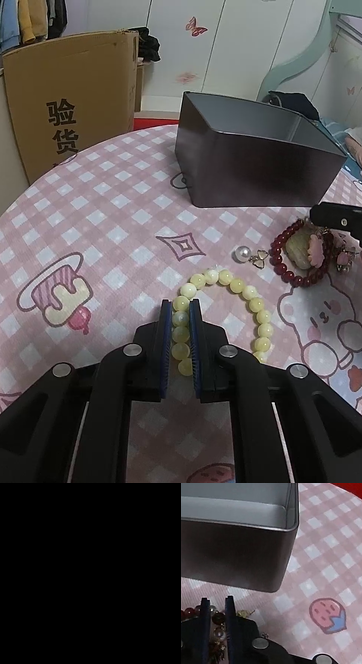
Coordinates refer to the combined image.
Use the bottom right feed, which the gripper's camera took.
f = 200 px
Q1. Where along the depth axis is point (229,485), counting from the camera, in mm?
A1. 181 mm.

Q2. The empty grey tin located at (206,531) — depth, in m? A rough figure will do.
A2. 0.10 m.

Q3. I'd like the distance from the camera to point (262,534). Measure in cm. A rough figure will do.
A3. 10 cm.

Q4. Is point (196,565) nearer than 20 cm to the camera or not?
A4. Yes.

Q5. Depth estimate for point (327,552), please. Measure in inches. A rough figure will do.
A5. 7 in.

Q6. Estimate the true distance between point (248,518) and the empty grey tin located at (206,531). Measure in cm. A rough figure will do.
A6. 9 cm.

